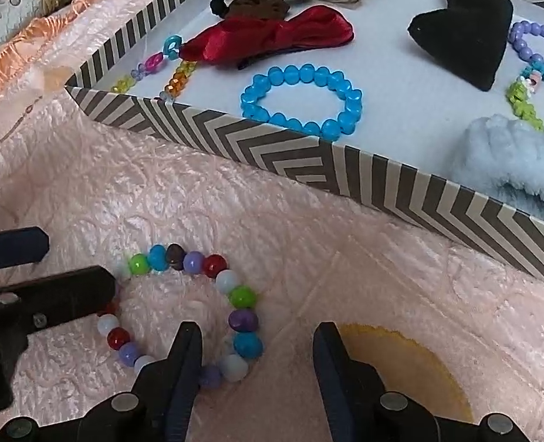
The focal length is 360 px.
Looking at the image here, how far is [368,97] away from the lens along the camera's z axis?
179 millimetres

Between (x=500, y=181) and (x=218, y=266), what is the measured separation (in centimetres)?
10.9

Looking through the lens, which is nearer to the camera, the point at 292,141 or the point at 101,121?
the point at 292,141

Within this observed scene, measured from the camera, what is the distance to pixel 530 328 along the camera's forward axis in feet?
0.349

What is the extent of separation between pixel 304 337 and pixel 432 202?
2.56 inches

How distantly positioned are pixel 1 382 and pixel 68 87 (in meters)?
0.190

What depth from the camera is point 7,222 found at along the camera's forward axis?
183mm

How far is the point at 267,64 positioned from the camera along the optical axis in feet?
0.686

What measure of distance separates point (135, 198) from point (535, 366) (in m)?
0.191

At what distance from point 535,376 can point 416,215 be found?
7.8cm

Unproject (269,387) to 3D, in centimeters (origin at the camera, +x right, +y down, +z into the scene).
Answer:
(0.0, 5.7, 11.5)

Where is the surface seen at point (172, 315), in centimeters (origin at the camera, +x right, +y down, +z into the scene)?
(-3.9, 3.7, 13.6)

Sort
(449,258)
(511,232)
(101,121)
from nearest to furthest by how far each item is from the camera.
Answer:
(511,232) < (449,258) < (101,121)

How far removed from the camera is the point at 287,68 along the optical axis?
0.630 feet

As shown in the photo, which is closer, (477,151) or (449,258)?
(477,151)

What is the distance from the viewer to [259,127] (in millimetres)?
133

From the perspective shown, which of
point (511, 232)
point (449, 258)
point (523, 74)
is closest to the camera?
point (511, 232)

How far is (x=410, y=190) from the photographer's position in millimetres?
118

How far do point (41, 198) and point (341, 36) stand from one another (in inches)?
8.28

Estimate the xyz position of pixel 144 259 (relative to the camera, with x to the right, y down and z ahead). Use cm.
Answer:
(-5.5, 1.6, 14.9)

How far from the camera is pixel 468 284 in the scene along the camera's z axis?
122 millimetres

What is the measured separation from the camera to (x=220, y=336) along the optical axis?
0.128 m
